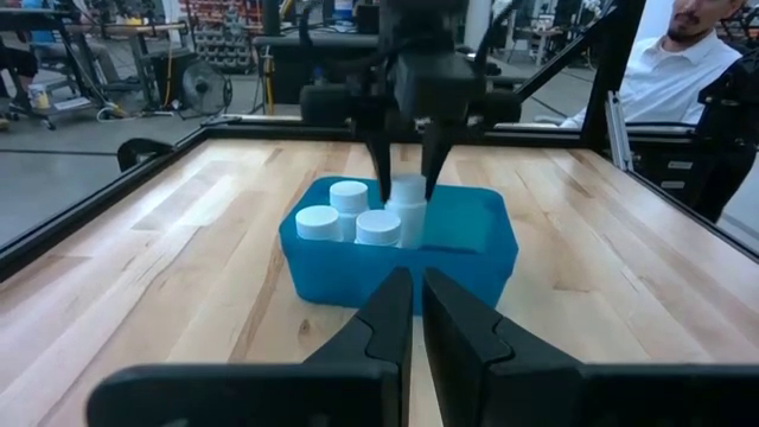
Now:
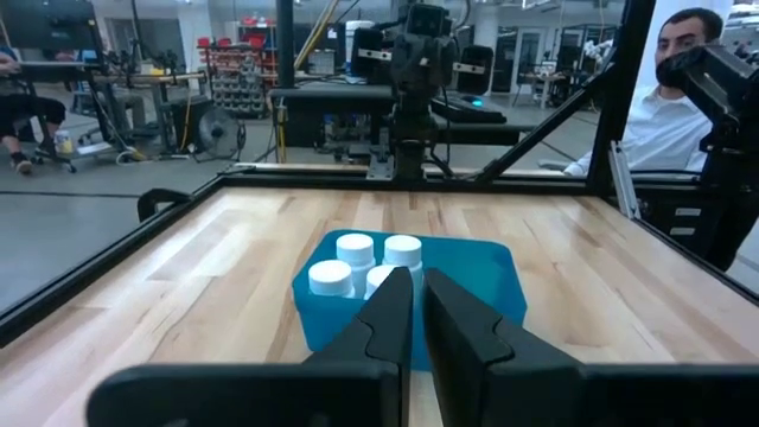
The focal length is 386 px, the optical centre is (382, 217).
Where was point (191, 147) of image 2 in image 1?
[175, 104]
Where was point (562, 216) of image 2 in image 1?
[555, 168]
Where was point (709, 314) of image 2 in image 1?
[696, 261]
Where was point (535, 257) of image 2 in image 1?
[526, 207]
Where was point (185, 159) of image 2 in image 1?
[170, 116]
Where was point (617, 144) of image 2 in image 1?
[614, 94]
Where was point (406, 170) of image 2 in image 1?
[397, 121]
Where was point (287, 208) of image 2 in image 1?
[274, 159]
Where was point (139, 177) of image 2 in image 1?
[121, 134]
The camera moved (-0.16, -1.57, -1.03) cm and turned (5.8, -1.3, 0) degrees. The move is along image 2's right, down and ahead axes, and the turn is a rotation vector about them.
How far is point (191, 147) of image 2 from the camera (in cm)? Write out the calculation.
Match in image 1: (175, 104)
Lens distortion: small
Without the rotation = (175, 104) rotated by (-5.8, 1.3, 0) degrees = (191, 146)
Disparity in y = 146 - 147 = -1 px, too small to triangulate
Depth by eye ~ 355.2 cm
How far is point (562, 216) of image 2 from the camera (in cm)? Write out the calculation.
Match in image 1: (555, 168)
Lens distortion: small
Without the rotation = (555, 168) rotated by (-5.8, 1.3, 0) degrees = (564, 207)
Disparity in y = 207 - 216 = -9 px, too small to triangulate
Depth by eye ~ 68.0 cm
